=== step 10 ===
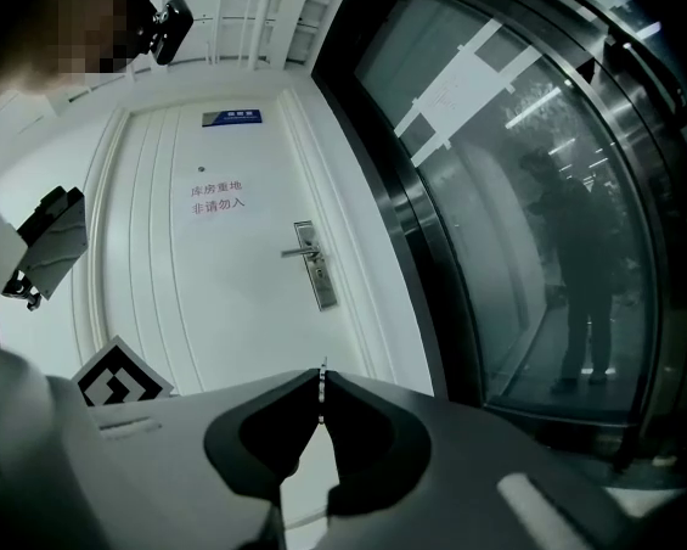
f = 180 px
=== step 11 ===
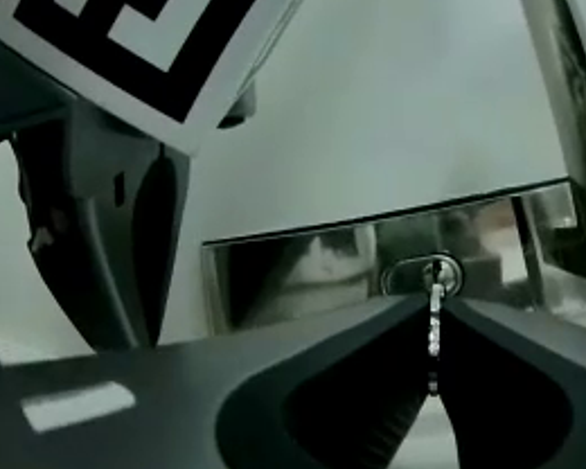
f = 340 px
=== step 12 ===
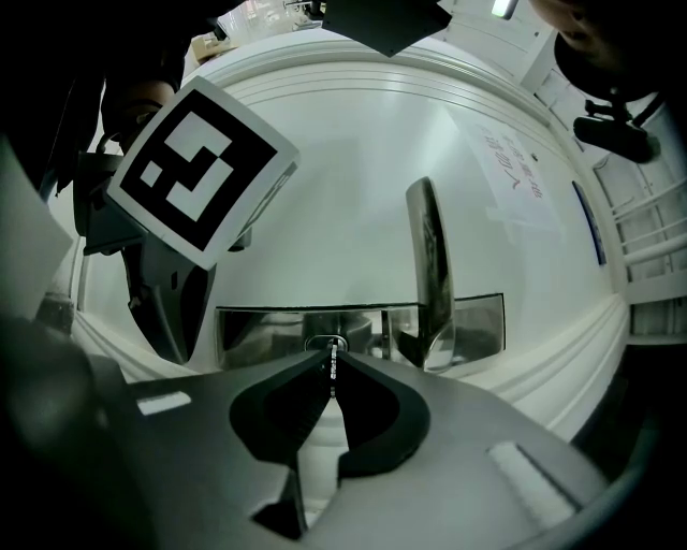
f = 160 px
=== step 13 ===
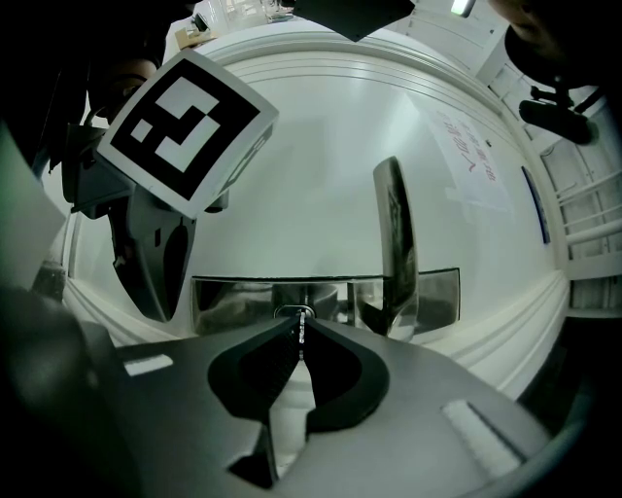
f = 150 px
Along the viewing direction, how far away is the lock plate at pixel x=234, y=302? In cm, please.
13.4 centimetres.
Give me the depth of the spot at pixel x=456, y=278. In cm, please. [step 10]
66.9 centimetres.
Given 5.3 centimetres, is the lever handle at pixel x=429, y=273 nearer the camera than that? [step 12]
No.
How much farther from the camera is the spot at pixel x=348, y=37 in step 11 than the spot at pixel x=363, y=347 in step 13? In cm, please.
12.3 centimetres.
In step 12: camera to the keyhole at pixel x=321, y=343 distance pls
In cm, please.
13.4 centimetres.
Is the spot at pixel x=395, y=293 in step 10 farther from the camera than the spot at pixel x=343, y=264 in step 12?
Yes.
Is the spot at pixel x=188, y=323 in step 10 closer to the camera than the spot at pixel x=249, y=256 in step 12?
No.
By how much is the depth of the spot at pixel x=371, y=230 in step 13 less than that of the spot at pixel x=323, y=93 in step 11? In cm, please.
4.1 centimetres.
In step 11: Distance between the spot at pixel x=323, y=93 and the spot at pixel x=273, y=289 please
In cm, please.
11.3 centimetres.
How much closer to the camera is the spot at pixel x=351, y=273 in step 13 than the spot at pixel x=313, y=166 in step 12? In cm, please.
4.3 centimetres.
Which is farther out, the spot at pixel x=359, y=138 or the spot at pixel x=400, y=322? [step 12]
The spot at pixel x=359, y=138.
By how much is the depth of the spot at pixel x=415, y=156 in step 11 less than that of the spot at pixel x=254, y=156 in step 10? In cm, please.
47.1 centimetres.
